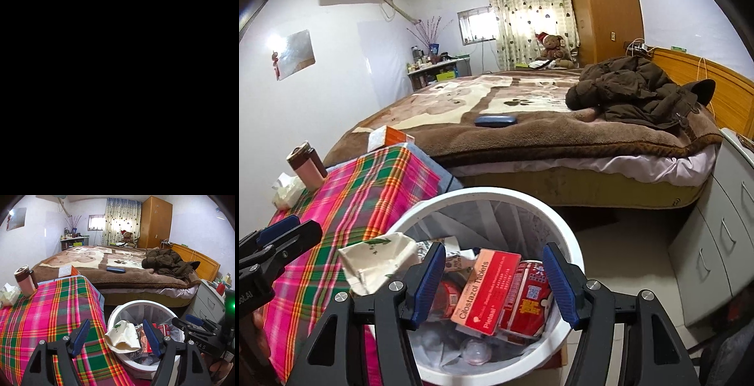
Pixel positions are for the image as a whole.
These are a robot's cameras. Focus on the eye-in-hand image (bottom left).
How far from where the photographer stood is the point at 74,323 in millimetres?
219

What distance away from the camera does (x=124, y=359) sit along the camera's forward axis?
159 mm

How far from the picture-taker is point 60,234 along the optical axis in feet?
5.320

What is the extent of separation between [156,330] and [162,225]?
223.9 centimetres

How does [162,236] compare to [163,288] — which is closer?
[163,288]

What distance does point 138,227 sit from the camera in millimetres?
1896

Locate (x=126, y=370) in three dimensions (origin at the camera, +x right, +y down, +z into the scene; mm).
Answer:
(23, 170, 158)

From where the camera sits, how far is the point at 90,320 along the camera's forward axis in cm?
23.4

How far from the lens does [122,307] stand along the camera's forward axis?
0.285 meters

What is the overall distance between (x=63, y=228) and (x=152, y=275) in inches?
104.51

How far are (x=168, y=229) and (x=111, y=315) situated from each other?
2258 millimetres

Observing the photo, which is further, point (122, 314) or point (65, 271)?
point (65, 271)

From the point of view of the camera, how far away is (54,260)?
76.0 cm

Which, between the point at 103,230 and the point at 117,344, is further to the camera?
the point at 103,230

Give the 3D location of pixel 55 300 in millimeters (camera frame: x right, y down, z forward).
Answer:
(-226, 14, 281)

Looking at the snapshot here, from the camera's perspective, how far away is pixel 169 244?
1.335m

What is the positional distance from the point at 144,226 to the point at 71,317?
2.347 metres
